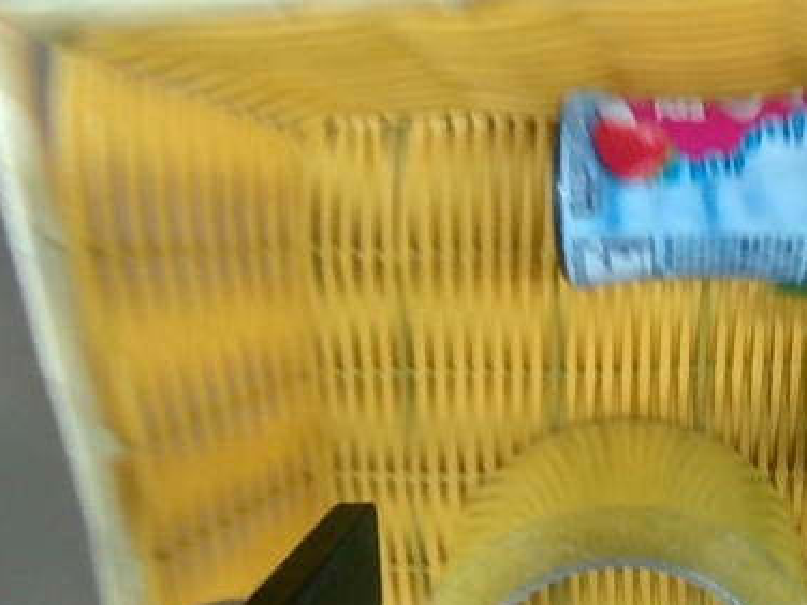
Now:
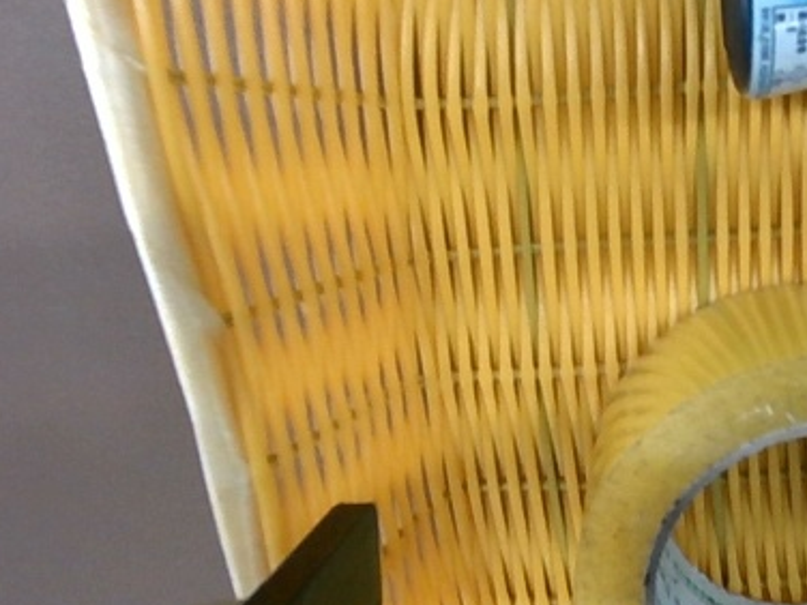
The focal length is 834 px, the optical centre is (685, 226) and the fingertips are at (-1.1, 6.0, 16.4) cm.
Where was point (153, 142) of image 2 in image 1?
[75, 309]
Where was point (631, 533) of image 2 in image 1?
out of view
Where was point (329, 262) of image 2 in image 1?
[229, 386]
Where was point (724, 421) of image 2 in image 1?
[534, 554]
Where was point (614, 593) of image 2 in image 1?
out of view
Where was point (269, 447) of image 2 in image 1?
[162, 547]
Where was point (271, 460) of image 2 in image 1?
[163, 558]
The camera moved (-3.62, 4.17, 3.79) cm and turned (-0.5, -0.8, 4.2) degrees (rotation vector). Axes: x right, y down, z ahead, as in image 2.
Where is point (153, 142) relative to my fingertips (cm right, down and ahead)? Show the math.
Same point in image 1: (75, 309)
Lens distortion: small
Corrected for the turn = (75, 309) rotated by (0.5, 0.8, -4.2) degrees = (101, 344)
Disparity in y = 344 - 142 = 202 px
Pixels from centre = 344 - 226 = 118 px
Depth = (focal length * move down - pixels from centre * move ahead) / disparity = (834 * 4.17 - 118 * 3.79) / 202 = (3477.78 - 447.22) / 202 = 3030.56 / 202 = 15.0 cm
Right of the camera = (x - centre x) * depth / focal length = (153 - 685) * 15.0 / 834 = -9.6 cm
Down from the camera = (y - centre y) * depth / focal length = (142 - 226) * 15.0 / 834 = -1.5 cm
Offset = (right, down, depth) - fingertips = (-9.6, -1.5, 15.0) - (-1.1, 6.0, 16.4) = (-8.5, -7.5, -1.4) cm
Would closing now pinch that exact spot? no
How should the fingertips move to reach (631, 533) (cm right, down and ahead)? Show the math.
Same point in image 1: out of view, so can't triangulate
Depth: about 17.3 cm
Right of the camera = (x - centre x) * depth / focal length = (631 - 685) * 17.3 / 834 = -1.1 cm
Down from the camera = (y - centre y) * depth / focal length = (533 - 226) * 17.3 / 834 = 6.4 cm
Offset = (right, down, depth) - fingertips = (-1.1, 6.4, 17.3) - (-1.1, 6.0, 16.4) = (0.0, 0.4, 0.9) cm
Would closing now pinch that exact spot? maybe
